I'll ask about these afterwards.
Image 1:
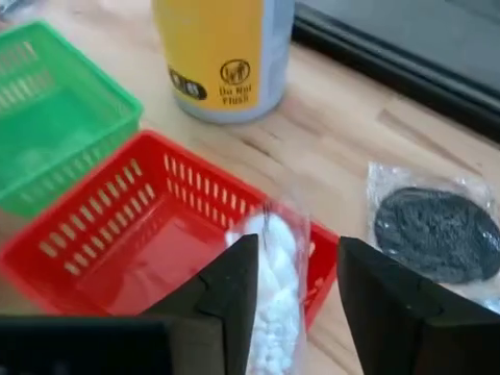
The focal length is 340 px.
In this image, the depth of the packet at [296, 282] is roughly 15.5 centimeters.
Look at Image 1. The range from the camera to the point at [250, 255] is 8.9 centimeters.
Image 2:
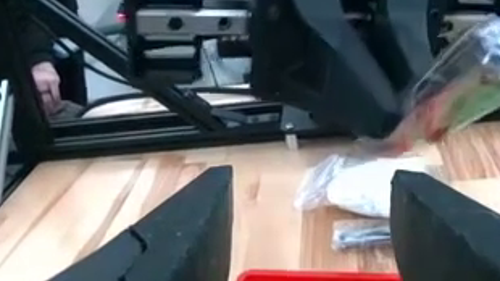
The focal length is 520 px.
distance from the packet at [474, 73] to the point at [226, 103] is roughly 53.9 centimeters
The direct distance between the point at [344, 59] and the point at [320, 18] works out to 2.4 centimeters.
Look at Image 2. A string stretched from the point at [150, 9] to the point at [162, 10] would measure 0.5 centimeters.
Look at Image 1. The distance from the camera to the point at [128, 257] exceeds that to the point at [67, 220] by 3.5 centimeters.
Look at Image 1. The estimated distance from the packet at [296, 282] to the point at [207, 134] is 18.3 centimeters.
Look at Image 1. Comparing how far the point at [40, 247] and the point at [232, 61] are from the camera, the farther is the point at [232, 61].
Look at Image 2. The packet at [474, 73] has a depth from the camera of 12.9 centimeters.
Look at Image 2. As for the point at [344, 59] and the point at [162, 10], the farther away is the point at [162, 10].
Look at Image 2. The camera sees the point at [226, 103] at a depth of 66.0 centimeters.
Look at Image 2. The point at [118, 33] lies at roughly 91.0 centimeters from the camera.
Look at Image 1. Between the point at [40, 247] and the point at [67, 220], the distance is 2.0 centimeters.
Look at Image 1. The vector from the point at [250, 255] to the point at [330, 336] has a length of 15.2 centimeters.
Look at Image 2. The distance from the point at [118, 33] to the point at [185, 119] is 39.1 centimeters.
